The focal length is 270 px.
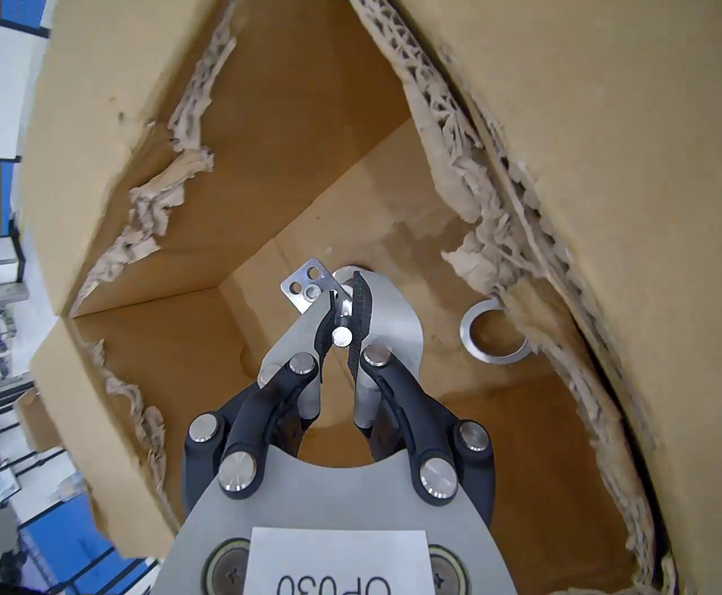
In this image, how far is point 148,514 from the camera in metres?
0.201

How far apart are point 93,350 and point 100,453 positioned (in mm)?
91

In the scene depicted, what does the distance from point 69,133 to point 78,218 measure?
0.048 m

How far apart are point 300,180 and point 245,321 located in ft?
0.627

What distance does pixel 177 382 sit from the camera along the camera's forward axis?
25.0 cm

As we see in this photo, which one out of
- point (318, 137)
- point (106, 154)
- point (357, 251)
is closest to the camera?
point (106, 154)

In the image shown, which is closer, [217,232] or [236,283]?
[217,232]

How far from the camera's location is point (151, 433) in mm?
213

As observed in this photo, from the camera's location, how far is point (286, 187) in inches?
8.15

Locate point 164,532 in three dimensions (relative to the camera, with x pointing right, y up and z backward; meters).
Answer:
(-0.143, -0.193, -0.195)

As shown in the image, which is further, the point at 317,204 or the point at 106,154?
the point at 317,204

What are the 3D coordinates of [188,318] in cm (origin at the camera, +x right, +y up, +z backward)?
(-17.2, -3.3, -28.7)

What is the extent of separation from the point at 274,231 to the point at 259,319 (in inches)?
4.23

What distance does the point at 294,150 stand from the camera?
17.2cm

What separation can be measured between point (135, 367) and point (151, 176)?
18.2 cm

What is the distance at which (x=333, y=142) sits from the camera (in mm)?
186

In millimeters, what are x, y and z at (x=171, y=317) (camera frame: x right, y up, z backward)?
(-182, -31, -274)

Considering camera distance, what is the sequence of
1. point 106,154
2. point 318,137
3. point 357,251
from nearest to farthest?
point 106,154 < point 318,137 < point 357,251

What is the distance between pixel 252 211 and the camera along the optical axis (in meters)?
0.214

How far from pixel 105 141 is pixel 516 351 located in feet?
0.925

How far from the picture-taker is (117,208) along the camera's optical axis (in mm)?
140

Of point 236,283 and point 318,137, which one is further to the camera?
point 236,283

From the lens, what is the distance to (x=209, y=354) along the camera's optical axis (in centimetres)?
28.7
